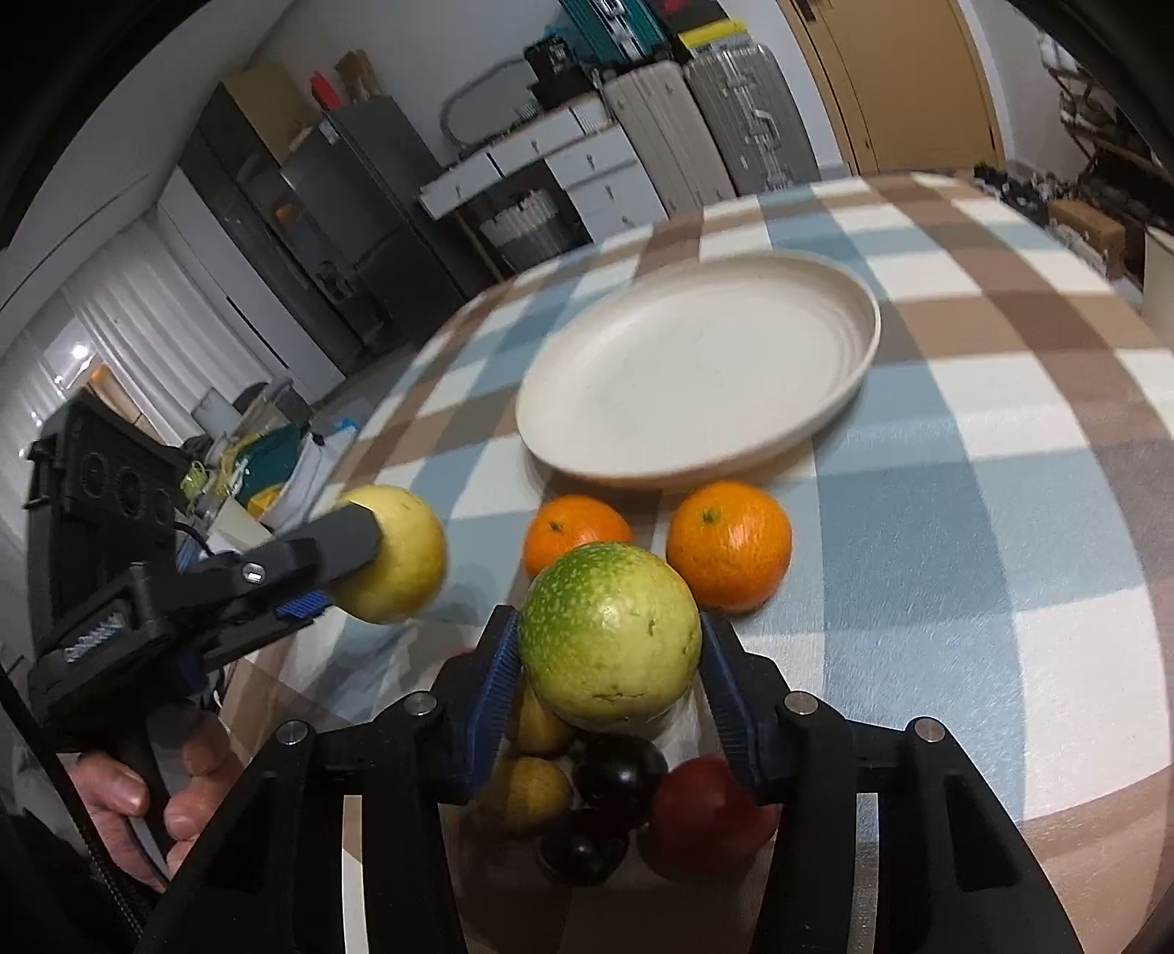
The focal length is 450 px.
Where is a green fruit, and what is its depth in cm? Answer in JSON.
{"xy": [609, 634], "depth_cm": 9.1}
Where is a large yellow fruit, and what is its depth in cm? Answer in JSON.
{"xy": [393, 588], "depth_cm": 12.6}
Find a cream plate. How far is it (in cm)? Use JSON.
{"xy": [695, 372], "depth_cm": 23.2}
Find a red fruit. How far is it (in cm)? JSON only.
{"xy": [706, 823], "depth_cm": 8.2}
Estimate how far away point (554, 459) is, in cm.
20.4
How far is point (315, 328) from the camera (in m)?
2.487
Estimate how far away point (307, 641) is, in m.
0.250
